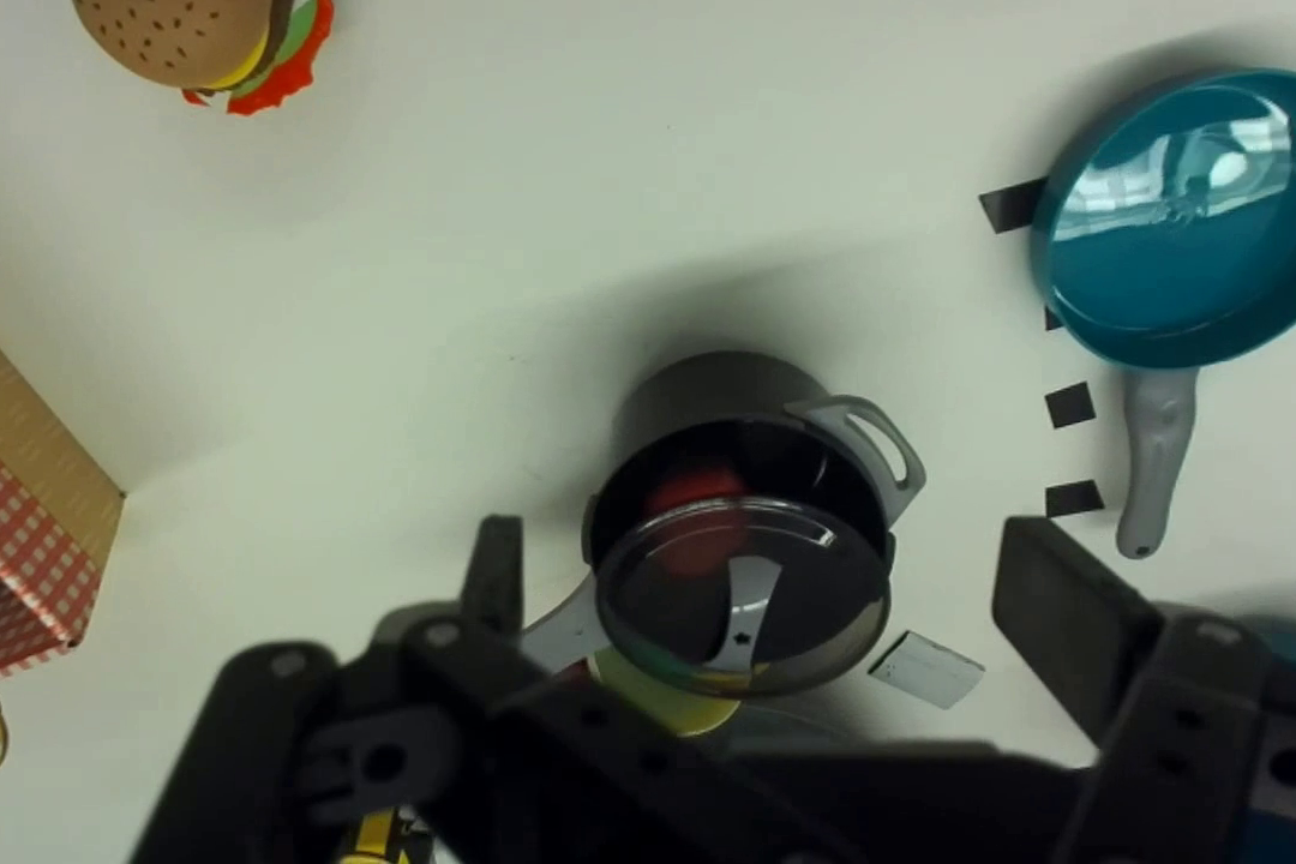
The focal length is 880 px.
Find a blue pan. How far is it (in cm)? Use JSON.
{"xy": [1175, 228], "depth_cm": 35.2}
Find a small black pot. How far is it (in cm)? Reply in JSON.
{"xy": [719, 390], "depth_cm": 34.1}
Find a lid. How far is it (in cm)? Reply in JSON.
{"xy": [653, 623], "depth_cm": 34.9}
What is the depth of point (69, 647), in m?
0.370
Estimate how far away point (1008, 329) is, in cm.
38.3
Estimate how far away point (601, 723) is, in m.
0.091
